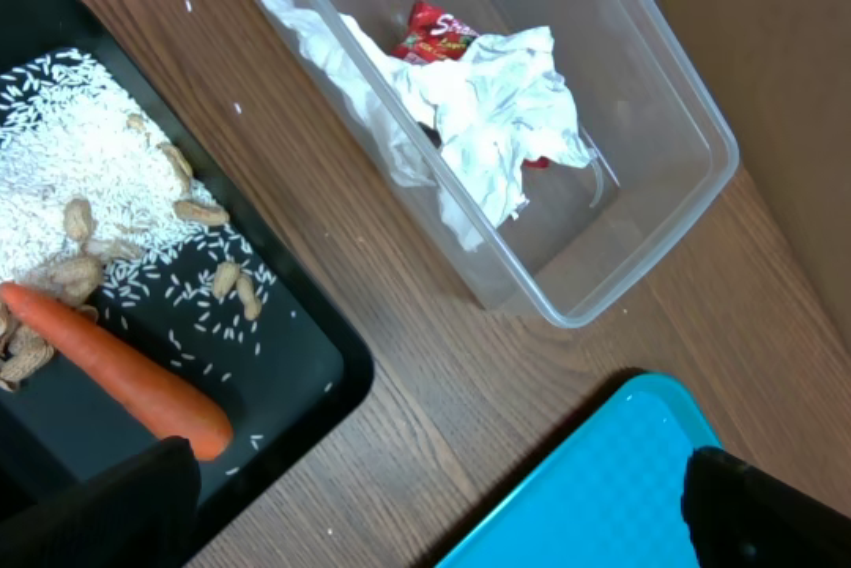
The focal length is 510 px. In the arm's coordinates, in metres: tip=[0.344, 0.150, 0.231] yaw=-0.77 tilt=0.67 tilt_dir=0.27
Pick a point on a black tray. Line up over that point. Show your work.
Black tray: pixel (37, 439)
Spot straight below the gripper: (296, 379)
Error right in the picture ≈ -0.131 m
Error up in the picture ≈ -0.029 m
Picture right, in the arm's axes = (cos(yaw), sin(yaw)) = (cos(-0.77), sin(-0.77)) = (0.718, -0.696)
Picture up, in the arm's axes = (-sin(yaw), cos(yaw)) = (0.696, 0.718)
Move = error right × picture right + error up × picture up = -0.131 × (0.718, -0.696) + (-0.029) × (0.696, 0.718) = (-0.114, 0.070) m
Goal = tip + move = (0.344, 0.150) + (-0.114, 0.070) = (0.230, 0.220) m
Distance to move = √((-0.114)² + 0.070²) = 0.134 m
Lined up before the move (within 0.02 m)? 0.134 ≥ 0.02, so no
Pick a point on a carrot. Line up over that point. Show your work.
Carrot: pixel (159, 399)
Spot straight below the gripper: (296, 379)
Error right in the picture ≈ -0.071 m
Error up in the picture ≈ -0.007 m
Picture right, in the arm's axes = (cos(yaw), sin(yaw)) = (cos(-0.77), sin(-0.77)) = (0.718, -0.696)
Picture up, in the arm's axes = (-sin(yaw), cos(yaw)) = (0.696, 0.718)
Move = error right × picture right + error up × picture up = -0.071 × (0.718, -0.696) + (-0.007) × (0.696, 0.718) = (-0.056, 0.044) m
Goal = tip + move = (0.344, 0.150) + (-0.056, 0.044) = (0.288, 0.194) m
Distance to move = √((-0.056)² + 0.044²) = 0.071 m
Lined up before the move (within 0.02 m)? 0.071 ≥ 0.02, so no
